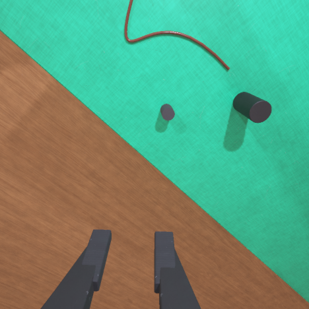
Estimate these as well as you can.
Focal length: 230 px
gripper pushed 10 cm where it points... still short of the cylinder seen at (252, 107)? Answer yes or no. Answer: yes
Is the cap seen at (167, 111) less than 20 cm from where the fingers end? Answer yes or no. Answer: no
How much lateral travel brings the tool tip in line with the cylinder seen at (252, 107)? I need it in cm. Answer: 14.9 right
